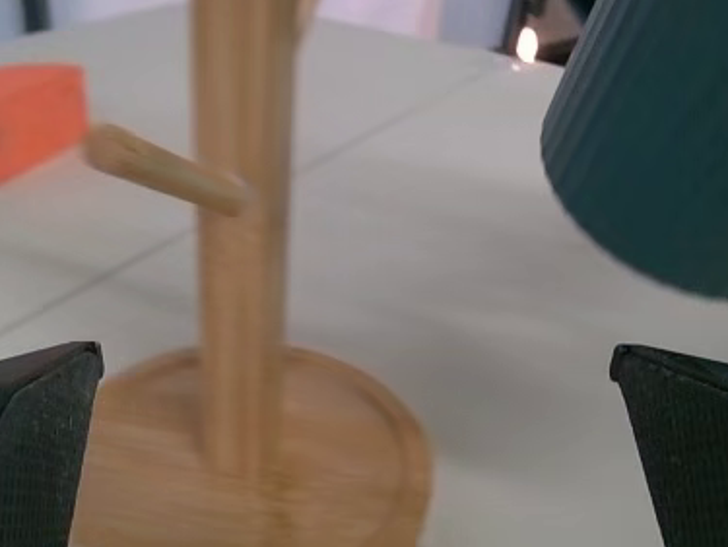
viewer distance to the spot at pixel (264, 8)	17 centimeters
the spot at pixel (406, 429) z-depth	27 centimeters
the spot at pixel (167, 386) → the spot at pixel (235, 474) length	5 centimeters
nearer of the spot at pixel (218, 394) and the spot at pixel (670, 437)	the spot at pixel (670, 437)
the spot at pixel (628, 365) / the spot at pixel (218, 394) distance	16 centimeters
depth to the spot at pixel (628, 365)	10 centimeters
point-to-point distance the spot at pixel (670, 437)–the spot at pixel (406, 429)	19 centimeters
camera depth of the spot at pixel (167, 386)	28 centimeters
